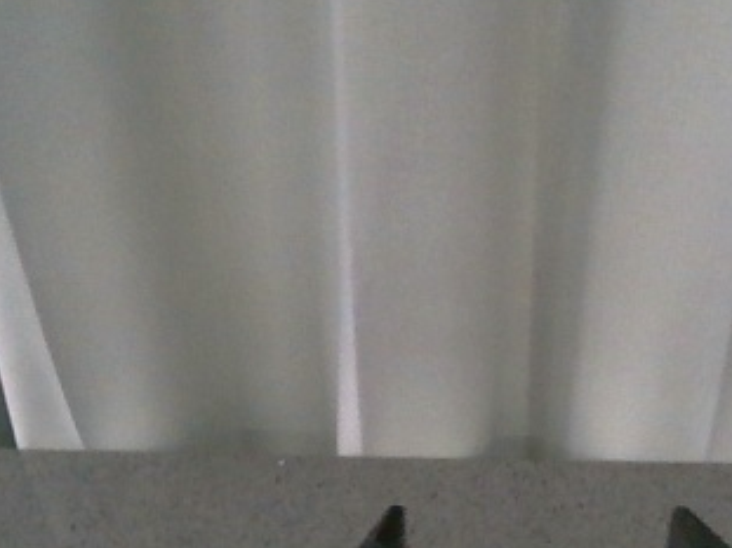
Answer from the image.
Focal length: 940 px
- Quick sanity check: the spot at [436, 168] more than 800 mm out from the camera? (yes/no)
- no
- What's the straight distance from the spot at [436, 440] over to the spot at [474, 480]?
- Somewhere around 35 mm.
- Is it more than 250 mm from the camera to the spot at [60, 379]? (yes/no)
- yes
- Camera-wise, the spot at [526, 412] or the spot at [537, 111], which is closer?
- The spot at [537, 111] is closer to the camera.
- Distance from camera: which is greater, the spot at [436, 440] or the spot at [387, 184]?
- I think the spot at [436, 440].
